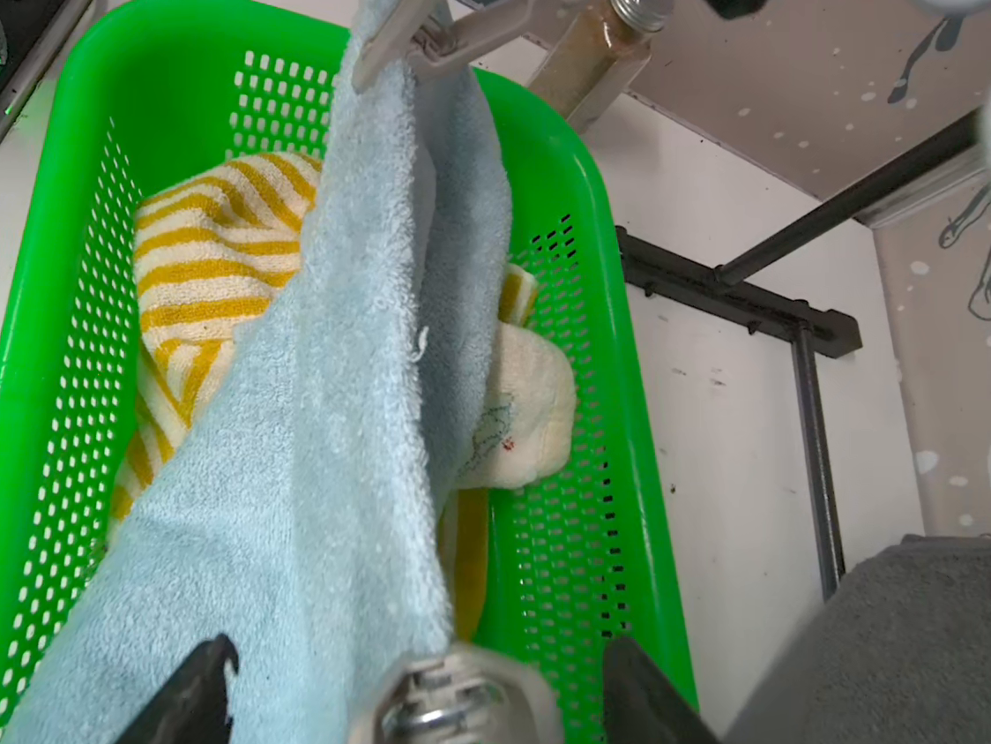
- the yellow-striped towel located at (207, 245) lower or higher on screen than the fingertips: higher
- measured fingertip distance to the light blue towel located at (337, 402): 8.2 centimetres
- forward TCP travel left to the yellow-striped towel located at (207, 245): 17.7 centimetres
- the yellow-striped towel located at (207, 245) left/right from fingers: left: 9.1 centimetres
